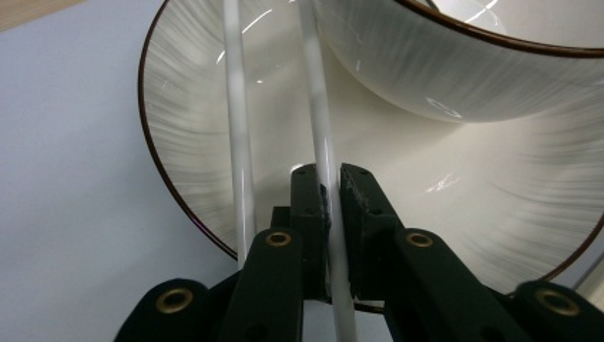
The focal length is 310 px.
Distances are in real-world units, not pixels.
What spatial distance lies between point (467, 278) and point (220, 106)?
110 mm

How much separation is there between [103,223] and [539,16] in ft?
0.63

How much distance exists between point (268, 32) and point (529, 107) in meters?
0.11

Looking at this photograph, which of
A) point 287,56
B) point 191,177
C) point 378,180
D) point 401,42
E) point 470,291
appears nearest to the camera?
point 470,291

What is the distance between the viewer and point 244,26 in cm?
14.8

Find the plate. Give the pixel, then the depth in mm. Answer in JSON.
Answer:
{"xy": [185, 143], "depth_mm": 113}

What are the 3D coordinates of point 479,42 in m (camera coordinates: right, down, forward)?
(0.039, -0.029, 0.068)

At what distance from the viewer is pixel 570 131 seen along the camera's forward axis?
12.4cm

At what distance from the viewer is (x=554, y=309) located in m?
0.05

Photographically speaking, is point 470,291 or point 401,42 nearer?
point 470,291

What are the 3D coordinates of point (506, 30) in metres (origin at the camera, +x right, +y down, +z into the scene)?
(0.090, -0.062, 0.135)

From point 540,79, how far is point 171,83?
11.8cm

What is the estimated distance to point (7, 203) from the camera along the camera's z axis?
12.2cm

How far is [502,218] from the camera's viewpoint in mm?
116

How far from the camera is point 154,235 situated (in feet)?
0.40

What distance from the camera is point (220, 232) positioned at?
9.1cm

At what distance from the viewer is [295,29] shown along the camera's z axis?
153mm

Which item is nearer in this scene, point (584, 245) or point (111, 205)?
point (584, 245)
